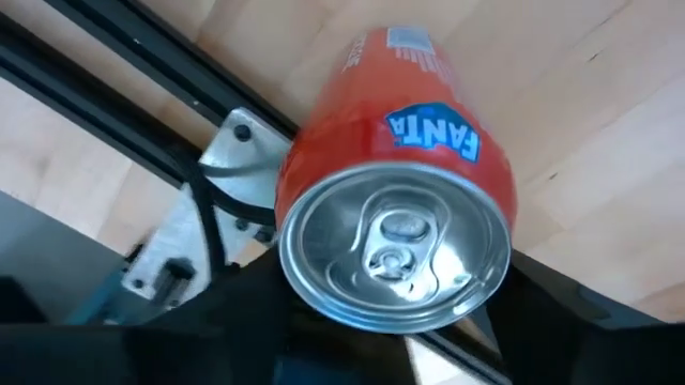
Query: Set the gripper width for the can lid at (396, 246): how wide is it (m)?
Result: approx. 0.047m
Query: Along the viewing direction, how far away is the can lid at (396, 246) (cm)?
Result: approx. 7.1cm
